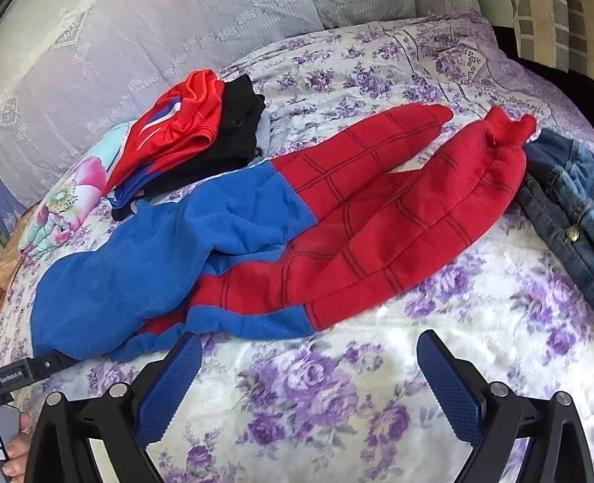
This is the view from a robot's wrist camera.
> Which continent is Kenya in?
Kenya is in Africa.
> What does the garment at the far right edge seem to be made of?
It seems to be made of denim.
> What's the range from the camera to point 306,289?
6.1 inches
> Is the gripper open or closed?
The gripper is open.
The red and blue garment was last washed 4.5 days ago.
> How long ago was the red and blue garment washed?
It was last washed 4.5 days ago.
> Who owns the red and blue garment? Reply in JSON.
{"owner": null, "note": "can't tell from the photo"}
